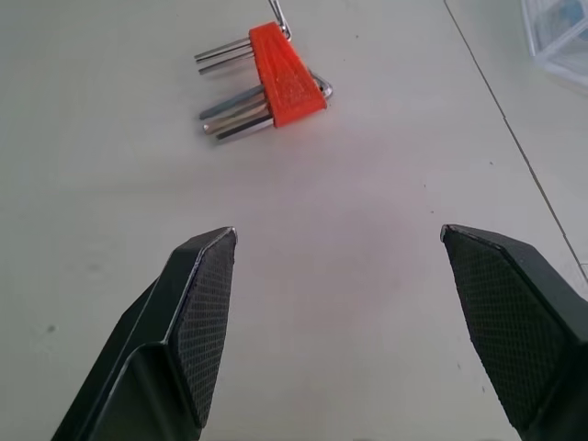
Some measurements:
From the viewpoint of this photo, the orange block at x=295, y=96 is 0.188 metres away.
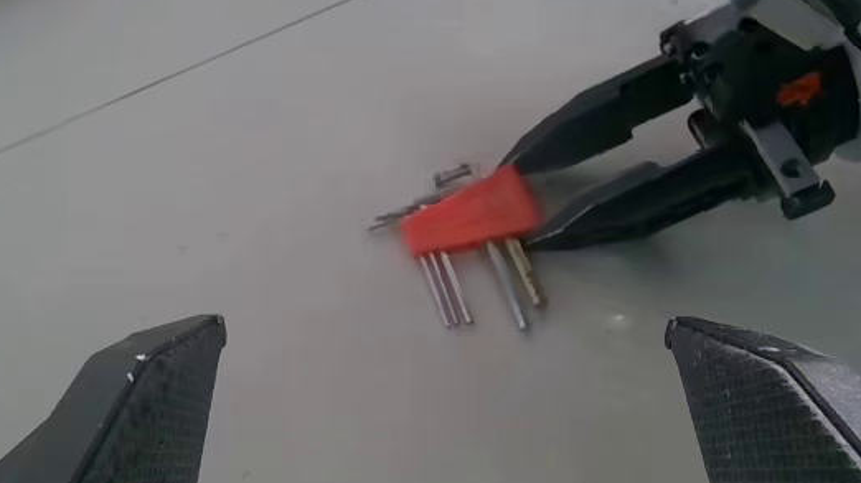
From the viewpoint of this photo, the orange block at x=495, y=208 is 0.239 metres away.
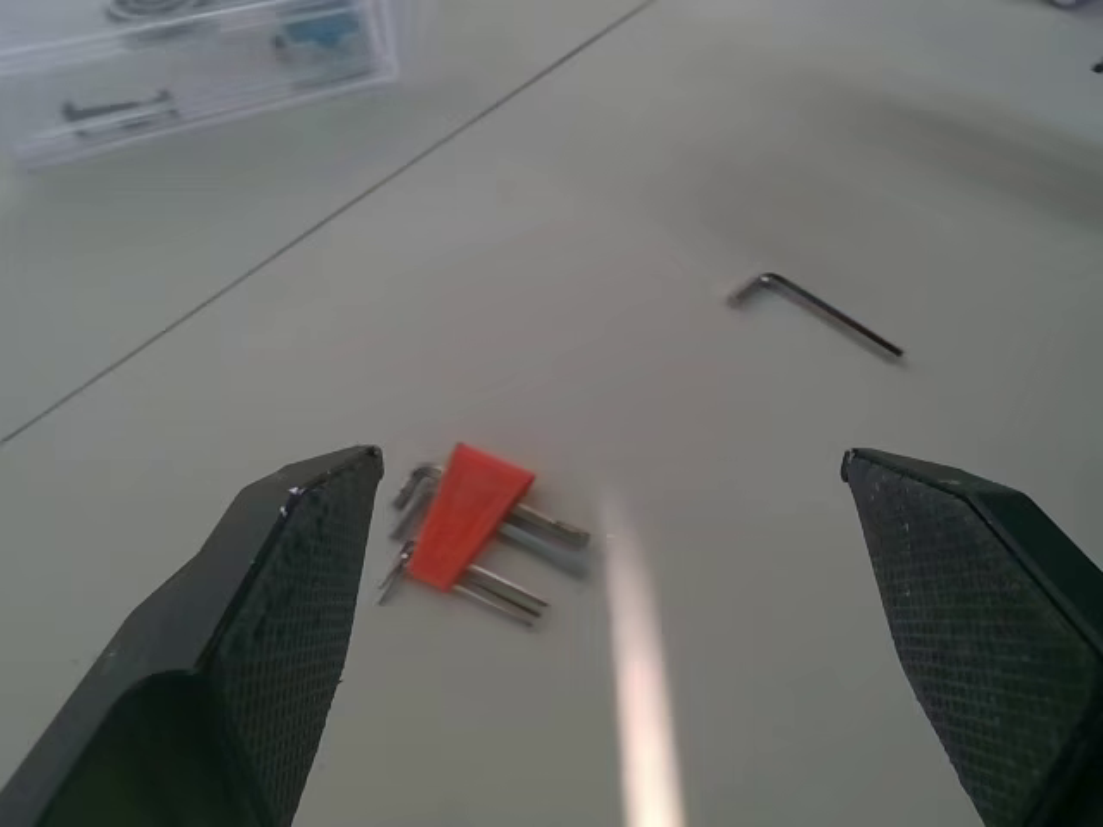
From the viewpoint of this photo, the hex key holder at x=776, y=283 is 0.293 metres away.
